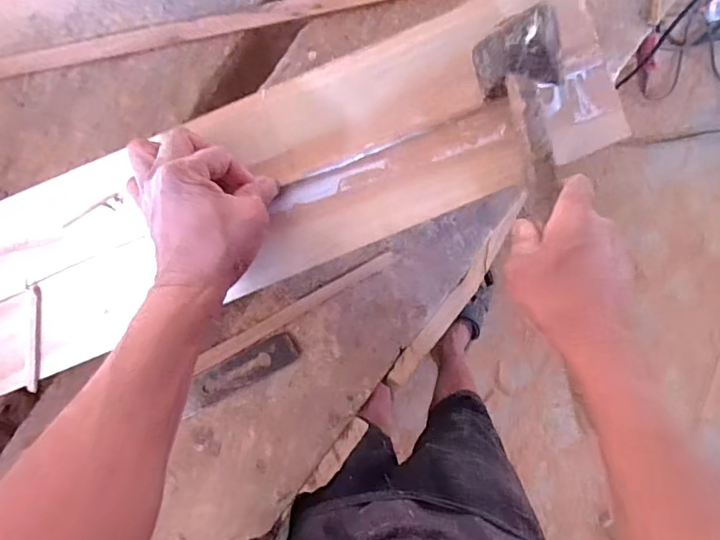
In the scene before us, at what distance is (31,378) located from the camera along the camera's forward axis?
457 millimetres

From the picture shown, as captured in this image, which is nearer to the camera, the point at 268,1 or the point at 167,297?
the point at 167,297

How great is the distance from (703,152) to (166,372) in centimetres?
137.5

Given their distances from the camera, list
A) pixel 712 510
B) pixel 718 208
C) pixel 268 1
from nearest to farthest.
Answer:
1. pixel 712 510
2. pixel 268 1
3. pixel 718 208

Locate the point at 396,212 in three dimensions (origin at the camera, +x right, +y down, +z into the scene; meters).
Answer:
(0.031, -0.048, 0.425)

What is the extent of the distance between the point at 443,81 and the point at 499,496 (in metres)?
0.468

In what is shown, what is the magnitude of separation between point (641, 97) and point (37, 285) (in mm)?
1297

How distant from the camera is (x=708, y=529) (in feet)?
0.925

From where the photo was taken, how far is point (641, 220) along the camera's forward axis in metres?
1.256

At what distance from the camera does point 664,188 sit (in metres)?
1.240

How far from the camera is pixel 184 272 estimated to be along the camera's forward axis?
1.149 ft

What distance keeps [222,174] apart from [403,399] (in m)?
1.028

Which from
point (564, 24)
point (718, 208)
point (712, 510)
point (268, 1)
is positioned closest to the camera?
point (712, 510)

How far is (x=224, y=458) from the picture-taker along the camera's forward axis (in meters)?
0.610

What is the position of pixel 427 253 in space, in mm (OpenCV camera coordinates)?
(78, -19, 575)

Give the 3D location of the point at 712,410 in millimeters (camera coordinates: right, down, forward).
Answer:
(922, 367, 1268)

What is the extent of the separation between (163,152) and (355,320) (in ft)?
0.950

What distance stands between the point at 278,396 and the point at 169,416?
0.919ft

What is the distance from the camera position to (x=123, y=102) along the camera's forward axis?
0.582m

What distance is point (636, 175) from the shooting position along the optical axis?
1239mm

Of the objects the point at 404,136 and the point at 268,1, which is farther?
the point at 268,1

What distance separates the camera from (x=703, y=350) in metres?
1.265

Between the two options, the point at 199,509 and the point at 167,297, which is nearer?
the point at 167,297
